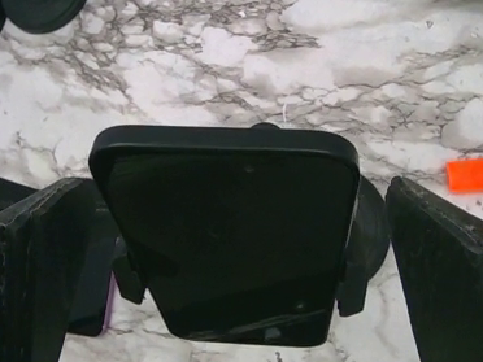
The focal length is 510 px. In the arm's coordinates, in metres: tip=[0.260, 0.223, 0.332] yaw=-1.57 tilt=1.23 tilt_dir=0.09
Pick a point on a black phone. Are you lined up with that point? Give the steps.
Black phone: at (233, 218)
Spot straight below the gripper: (235, 192)
Offset right in the picture ≈ 0.001 m
Offset up in the picture ≈ -0.008 m
Picture right, in the arm's axes = (cos(yaw), sin(yaw)) = (cos(-1.57), sin(-1.57)) = (0.001, -1.000)
Picture up, in the arm's axes = (-sin(yaw), cos(yaw)) = (1.000, 0.001)
Move = offset right × picture right + offset up × picture up = 0.001 × (0.001, -1.000) + (-0.008) × (1.000, 0.001) = (-0.008, -0.001) m
Target = tip + move = (0.260, 0.223) + (-0.008, -0.001) = (0.252, 0.222) m
Length of the move = √((-0.008)² + (-0.001)²) = 0.008 m
Lined up (within 0.02 m)? 0.008 < 0.02, so yes
